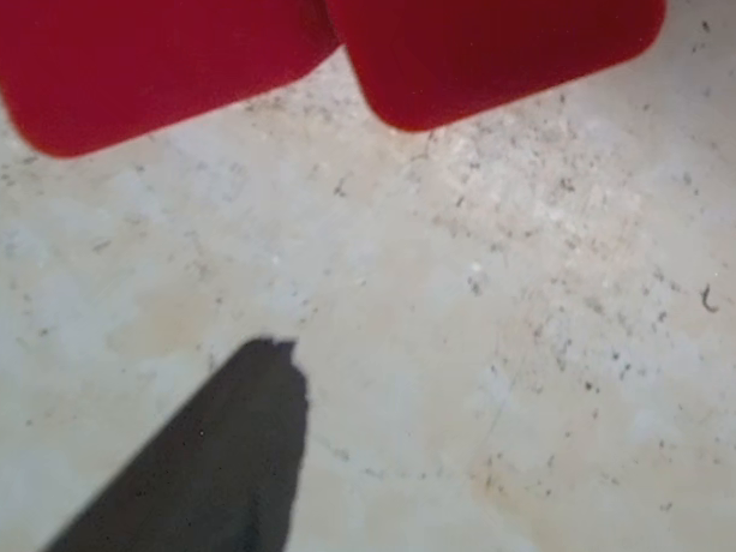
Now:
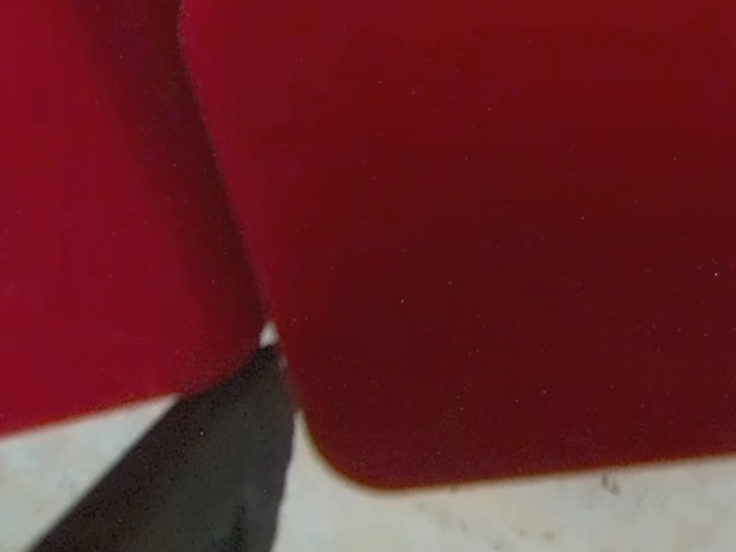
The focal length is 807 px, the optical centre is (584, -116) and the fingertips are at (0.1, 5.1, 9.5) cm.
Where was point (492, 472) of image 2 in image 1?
[477, 106]
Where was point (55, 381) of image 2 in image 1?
[204, 72]
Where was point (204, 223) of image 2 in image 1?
out of view
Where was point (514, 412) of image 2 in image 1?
[481, 56]
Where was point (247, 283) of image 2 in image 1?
out of view
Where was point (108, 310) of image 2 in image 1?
[234, 17]
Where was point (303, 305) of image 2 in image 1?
[351, 7]
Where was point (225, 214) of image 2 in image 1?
out of view
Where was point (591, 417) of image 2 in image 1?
[528, 53]
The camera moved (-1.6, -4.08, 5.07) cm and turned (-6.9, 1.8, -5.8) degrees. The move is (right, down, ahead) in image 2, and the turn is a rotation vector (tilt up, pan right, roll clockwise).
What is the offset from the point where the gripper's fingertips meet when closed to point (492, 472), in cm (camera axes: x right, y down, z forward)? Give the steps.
Same point in image 1: (477, 106)
Lens distortion: small
With the camera's turn undone = (477, 106) rotated by (6.9, -1.8, 5.8) degrees = (437, -8)
Disparity in y = -8 - 472 = -480 px
Pixels from centre = -8 - (-116) = 108 px
Depth = (focal length × move down - pixels from centre × move ahead) / disparity = (807 × (-4.08) - 108 × 5.07) / (-480) = (-3292.56 - 547.56) / (-480) = -3840.12 / (-480) = 8.0 cm
Right of the camera ≈ -0.9 cm
Down from the camera ≈ 5.4 cm
Offset = (right, down, depth) - fingertips = (-0.9, 5.4, 8.0) - (0.1, 5.1, 9.5) = (-1.0, 0.3, -1.5) cm
Is that point where the fingertips would close? yes
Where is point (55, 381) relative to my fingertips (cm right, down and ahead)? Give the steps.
Same point in image 1: (204, 72)
Lens distortion: small
With the camera's turn undone = (204, 72) rotated by (6.9, -1.8, 5.8) degrees = (167, -66)
Disparity in y = -66 - 381 = -447 px
Pixels from centre = -66 - (-116) = 50 px
Depth = (focal length × move down - pixels from centre × move ahead) / disparity = (807 × (-4.08) - 50 × 5.07) / (-447) = (-3292.56 - 253.5) / (-447) = -3546.06 / (-447) = 7.9 cm
Right of the camera ≈ -5.2 cm
Down from the camera ≈ 4.5 cm
Offset = (right, down, depth) - fingertips = (-5.2, 4.5, 7.9) - (0.1, 5.1, 9.5) = (-5.3, -0.6, -1.6) cm
Is that point where the fingertips would close? no
